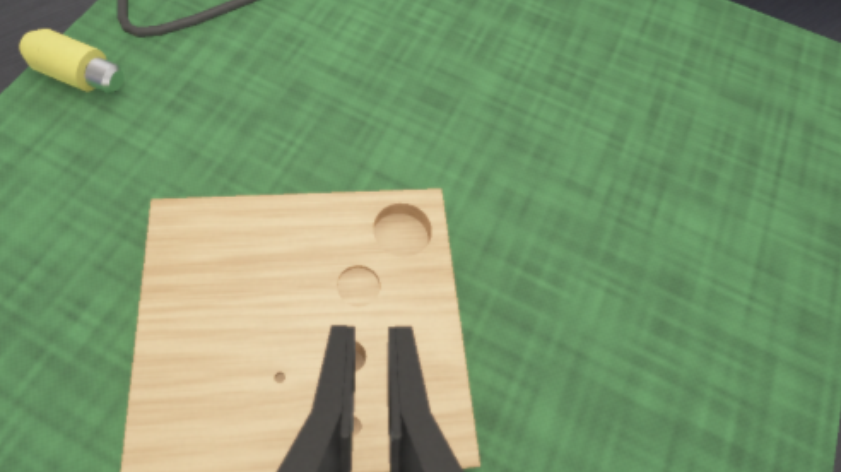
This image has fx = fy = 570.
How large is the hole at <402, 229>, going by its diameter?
2.5 cm.

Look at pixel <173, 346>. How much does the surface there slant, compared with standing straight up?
90°.

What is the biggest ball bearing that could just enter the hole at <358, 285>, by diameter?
1.7 cm.

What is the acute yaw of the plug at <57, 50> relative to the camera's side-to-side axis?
22°.

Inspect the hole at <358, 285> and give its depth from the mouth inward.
0.3 cm.

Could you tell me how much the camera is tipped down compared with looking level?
65°.

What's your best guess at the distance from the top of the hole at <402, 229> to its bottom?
1.0 cm.

